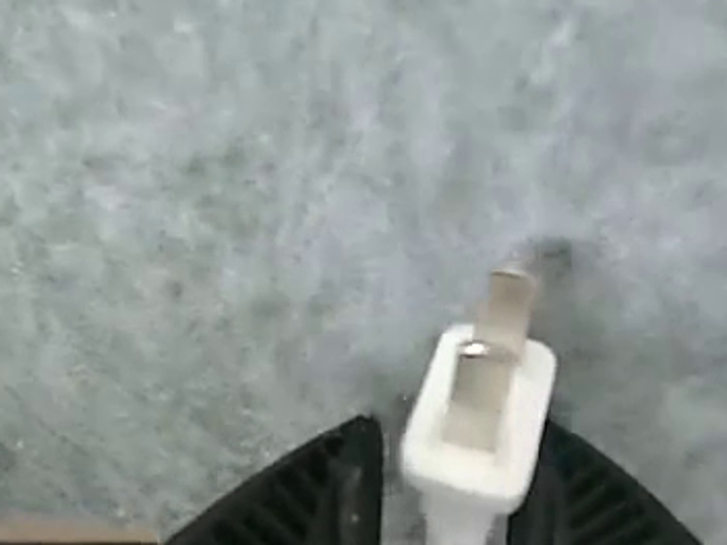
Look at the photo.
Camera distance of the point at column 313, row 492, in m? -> 0.111 m
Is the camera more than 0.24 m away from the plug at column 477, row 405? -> no
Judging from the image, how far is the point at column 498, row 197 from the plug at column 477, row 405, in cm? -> 2.4 cm
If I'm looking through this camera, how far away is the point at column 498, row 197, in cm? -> 10.7 cm
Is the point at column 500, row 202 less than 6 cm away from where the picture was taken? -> no
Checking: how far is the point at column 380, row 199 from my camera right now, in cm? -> 10.9 cm
